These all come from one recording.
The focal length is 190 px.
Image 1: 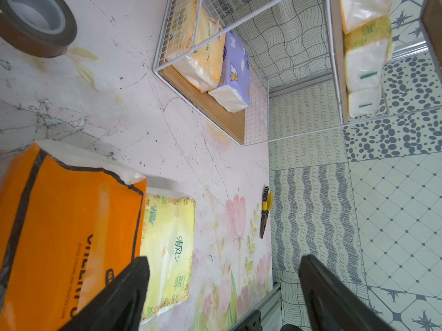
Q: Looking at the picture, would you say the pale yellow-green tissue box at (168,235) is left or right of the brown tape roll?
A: right
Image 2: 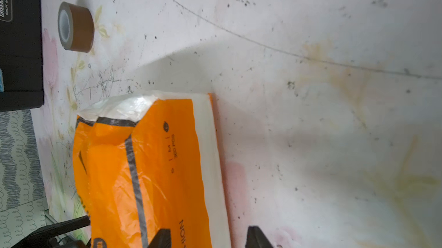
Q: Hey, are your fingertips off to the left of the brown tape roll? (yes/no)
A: No
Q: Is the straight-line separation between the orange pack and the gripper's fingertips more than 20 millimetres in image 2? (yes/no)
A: Yes
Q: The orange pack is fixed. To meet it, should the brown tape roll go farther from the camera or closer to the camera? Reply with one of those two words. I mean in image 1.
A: closer
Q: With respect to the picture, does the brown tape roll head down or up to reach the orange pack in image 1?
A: down
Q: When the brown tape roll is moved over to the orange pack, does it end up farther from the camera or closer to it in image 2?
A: closer
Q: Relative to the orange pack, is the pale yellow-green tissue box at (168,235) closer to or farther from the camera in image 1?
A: farther
